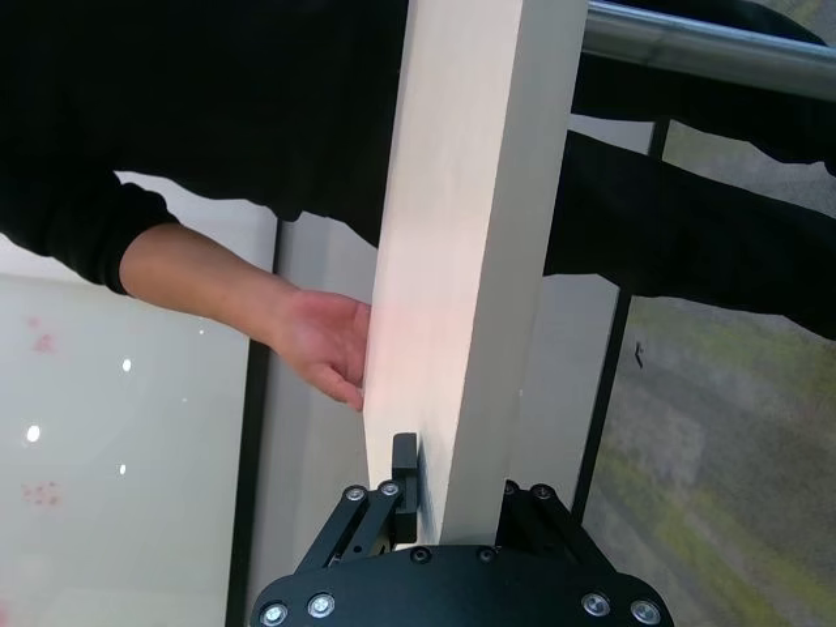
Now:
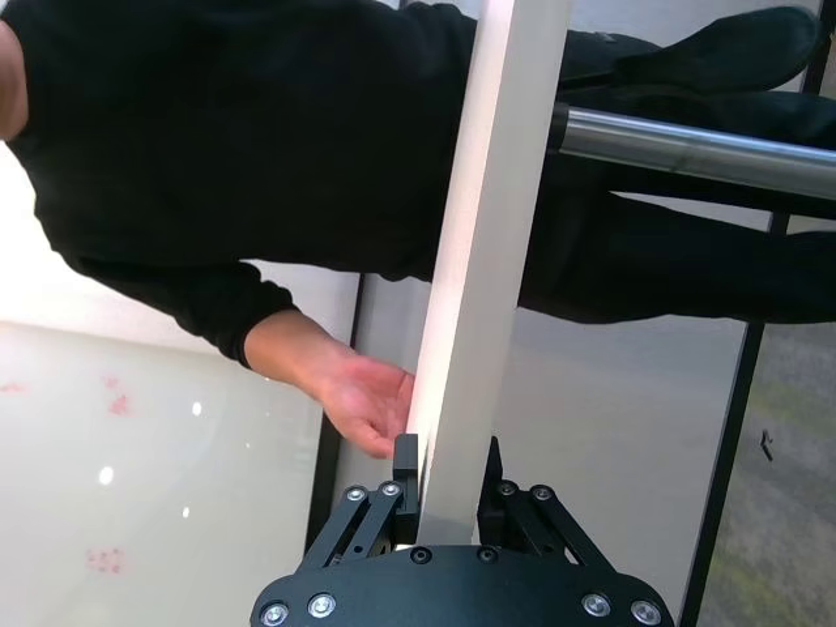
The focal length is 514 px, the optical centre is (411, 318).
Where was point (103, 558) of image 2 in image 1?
[40, 492]
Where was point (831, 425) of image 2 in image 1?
[683, 331]
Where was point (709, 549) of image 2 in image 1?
[596, 447]
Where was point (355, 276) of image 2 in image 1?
[273, 212]
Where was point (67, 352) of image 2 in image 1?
out of view
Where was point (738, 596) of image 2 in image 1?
[615, 481]
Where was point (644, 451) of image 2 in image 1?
[541, 366]
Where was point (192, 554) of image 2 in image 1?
[130, 482]
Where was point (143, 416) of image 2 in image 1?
[69, 353]
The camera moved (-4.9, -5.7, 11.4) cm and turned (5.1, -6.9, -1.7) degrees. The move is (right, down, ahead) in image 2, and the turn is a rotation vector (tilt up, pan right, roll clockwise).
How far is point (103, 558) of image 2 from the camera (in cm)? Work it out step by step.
Same point in image 1: (40, 492)
Lens distortion: small
Without the rotation = (40, 492) rotated by (-5.1, 6.9, 1.7) degrees = (112, 519)
Parallax in y = 519 − 558 = -39 px
Pixels from centre = 519 − 318 = 201 px
Depth = (focal length × move down − pixels from centre × move ahead) ÷ parallax = (514 × (-5.7) − 201 × 11.4) ÷ (-39) = (-2929.8 − 2291.4) ÷ (-39) = -5221.2 ÷ (-39) = 133.9 cm
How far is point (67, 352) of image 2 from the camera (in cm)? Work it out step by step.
Same point in image 1: out of view, so can't triangulate
Depth ≈ 125.4 cm
